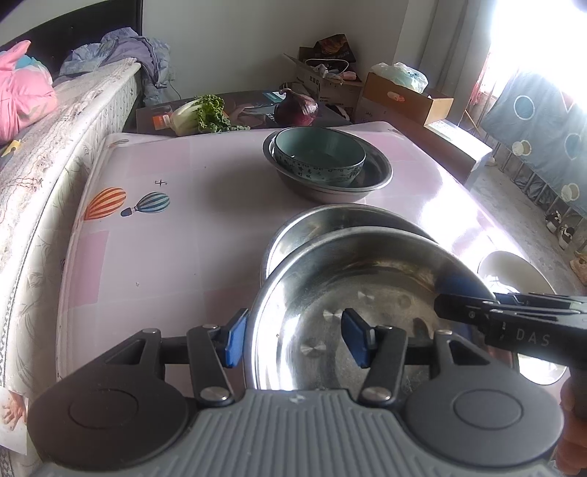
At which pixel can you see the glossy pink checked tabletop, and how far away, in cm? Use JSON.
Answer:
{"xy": [165, 239], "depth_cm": 26.5}

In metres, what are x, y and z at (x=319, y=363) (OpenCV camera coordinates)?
(0.014, 0.067, 0.152)

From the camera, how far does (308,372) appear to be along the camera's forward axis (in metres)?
0.148

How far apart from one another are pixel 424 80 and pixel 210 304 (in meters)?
1.158

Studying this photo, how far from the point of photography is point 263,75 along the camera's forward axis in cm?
156.7

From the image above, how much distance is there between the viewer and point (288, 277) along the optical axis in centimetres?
15.9

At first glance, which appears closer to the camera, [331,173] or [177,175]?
[331,173]

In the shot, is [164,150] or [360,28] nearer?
[164,150]

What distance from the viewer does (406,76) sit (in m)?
0.822

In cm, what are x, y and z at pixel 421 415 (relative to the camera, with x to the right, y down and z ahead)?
(2.8, 3.7, 4.9)

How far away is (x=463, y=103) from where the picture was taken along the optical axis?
3.636ft

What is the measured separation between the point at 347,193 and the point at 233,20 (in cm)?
168.1

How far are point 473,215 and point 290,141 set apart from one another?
318 mm

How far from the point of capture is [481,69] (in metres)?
0.924

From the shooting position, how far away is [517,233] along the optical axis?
50.48 inches

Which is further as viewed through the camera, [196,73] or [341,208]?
[196,73]

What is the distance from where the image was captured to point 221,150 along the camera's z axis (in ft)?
1.288

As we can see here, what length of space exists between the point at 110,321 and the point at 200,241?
121 mm
